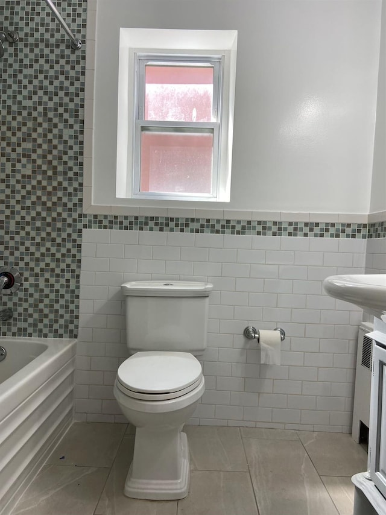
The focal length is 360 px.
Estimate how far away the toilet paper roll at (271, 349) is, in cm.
201.0
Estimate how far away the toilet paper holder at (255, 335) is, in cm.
209.8
